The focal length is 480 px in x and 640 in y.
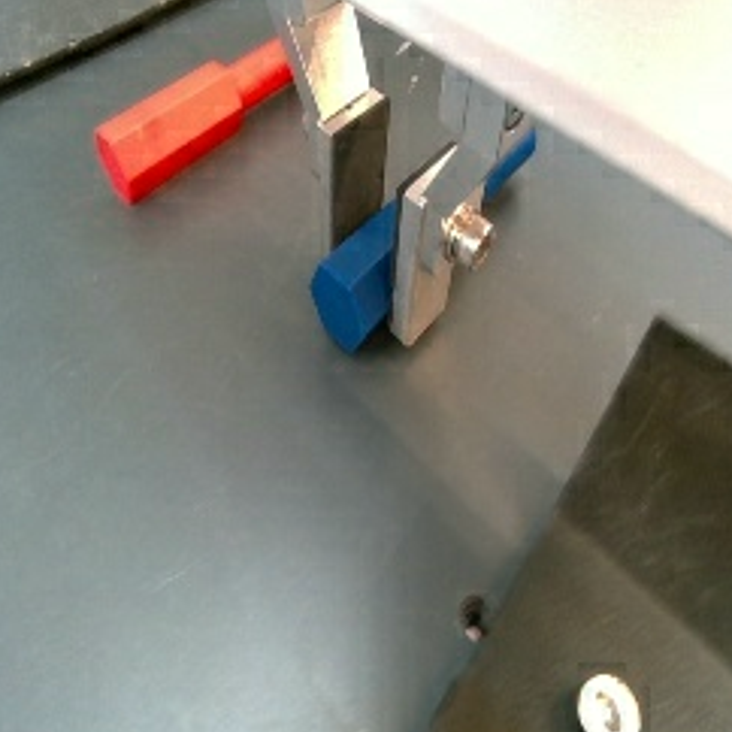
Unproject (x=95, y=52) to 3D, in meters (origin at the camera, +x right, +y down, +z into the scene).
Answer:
(-0.144, -0.125, 0.246)

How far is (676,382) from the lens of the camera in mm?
101

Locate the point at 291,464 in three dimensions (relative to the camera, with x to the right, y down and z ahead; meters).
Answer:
(-0.020, 0.020, 0.127)

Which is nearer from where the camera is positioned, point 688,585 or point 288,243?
point 688,585

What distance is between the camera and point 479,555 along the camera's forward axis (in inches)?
4.54

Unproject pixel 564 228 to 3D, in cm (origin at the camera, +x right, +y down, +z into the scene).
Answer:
(7.3, -3.8, 17.7)

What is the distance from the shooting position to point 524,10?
6.8 cm

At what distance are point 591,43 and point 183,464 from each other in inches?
4.48

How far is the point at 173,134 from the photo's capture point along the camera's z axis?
0.598 ft

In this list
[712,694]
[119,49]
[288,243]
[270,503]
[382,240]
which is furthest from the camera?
[119,49]

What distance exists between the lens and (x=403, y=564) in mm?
114

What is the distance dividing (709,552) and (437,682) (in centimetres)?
6.0

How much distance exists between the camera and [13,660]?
101 mm

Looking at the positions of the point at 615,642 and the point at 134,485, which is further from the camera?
the point at 134,485

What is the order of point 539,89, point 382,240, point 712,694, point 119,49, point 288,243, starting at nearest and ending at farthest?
point 539,89 → point 712,694 → point 382,240 → point 288,243 → point 119,49

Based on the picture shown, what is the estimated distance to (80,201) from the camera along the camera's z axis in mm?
183

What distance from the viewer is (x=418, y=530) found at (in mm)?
118

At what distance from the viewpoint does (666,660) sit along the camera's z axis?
0.097 metres

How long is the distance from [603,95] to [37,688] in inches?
5.27

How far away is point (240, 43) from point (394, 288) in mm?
173

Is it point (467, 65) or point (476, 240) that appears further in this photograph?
point (476, 240)
